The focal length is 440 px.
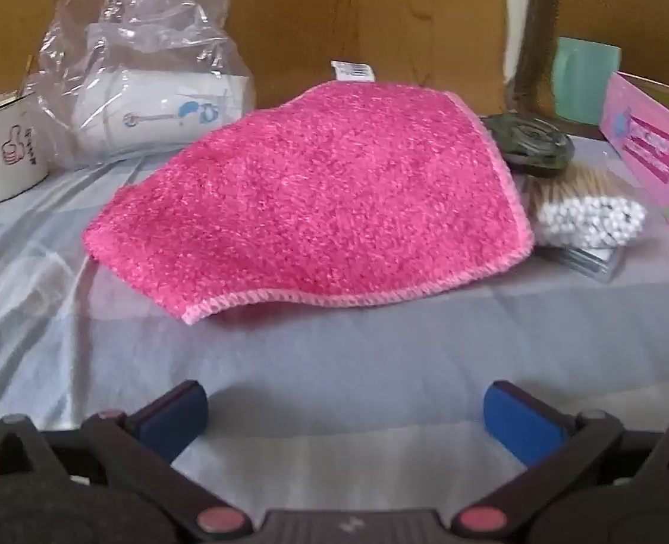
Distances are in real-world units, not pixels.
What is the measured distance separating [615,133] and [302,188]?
1.194 feet

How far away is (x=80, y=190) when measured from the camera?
31.8 centimetres

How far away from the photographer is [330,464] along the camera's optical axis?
134 millimetres

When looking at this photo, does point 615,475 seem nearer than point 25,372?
Yes

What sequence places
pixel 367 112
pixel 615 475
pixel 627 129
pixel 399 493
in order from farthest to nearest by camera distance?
pixel 627 129 > pixel 367 112 > pixel 399 493 > pixel 615 475

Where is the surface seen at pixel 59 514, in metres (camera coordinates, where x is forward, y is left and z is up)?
(0.050, 0.042, -0.036)

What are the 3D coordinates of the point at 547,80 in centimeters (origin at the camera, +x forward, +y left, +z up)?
(48.4, -27.1, 24.7)

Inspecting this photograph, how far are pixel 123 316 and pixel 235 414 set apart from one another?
8.3cm

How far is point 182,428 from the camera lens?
12.2 cm

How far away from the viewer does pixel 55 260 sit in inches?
9.24

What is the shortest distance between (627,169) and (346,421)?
0.36 meters

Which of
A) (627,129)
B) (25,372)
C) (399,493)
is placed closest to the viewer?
(399,493)

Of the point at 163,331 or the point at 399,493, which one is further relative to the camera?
the point at 163,331

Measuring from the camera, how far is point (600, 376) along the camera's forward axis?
6.11 inches

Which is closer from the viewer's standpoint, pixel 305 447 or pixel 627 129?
pixel 305 447

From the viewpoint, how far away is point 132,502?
2.31 inches

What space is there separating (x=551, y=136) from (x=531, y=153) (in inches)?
1.01

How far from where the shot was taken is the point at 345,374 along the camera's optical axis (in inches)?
6.51

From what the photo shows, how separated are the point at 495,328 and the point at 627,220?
0.316 feet

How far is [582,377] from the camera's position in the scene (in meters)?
0.16

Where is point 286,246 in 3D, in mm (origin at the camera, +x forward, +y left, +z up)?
(207, 23, 12)

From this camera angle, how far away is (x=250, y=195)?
22.0 centimetres

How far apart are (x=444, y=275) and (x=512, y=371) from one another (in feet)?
0.18
